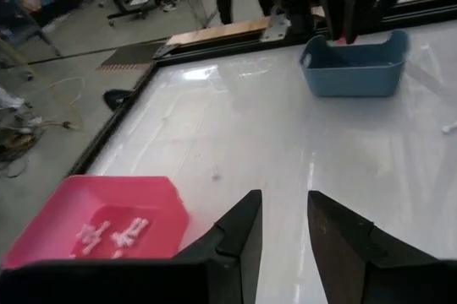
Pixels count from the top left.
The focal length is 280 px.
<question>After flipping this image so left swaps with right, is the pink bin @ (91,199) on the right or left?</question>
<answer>right</answer>
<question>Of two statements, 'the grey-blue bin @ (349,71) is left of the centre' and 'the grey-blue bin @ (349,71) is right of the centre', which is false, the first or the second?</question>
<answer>the first</answer>
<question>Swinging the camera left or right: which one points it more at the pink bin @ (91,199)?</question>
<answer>left</answer>
